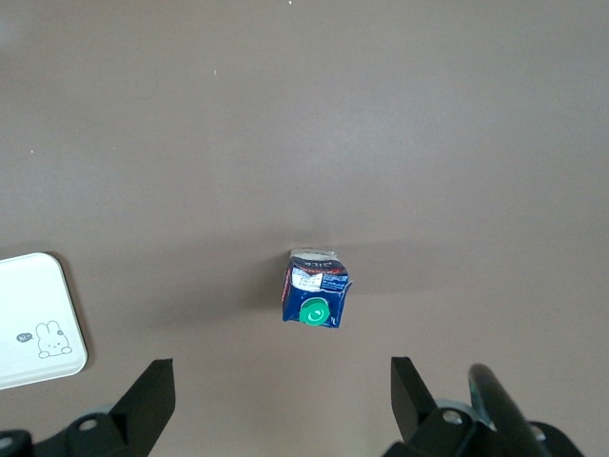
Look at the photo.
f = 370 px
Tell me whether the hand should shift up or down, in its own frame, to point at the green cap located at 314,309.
down
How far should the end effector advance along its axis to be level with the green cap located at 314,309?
roughly 24.4 centimeters
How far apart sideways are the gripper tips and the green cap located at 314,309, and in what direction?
2.2 centimeters right
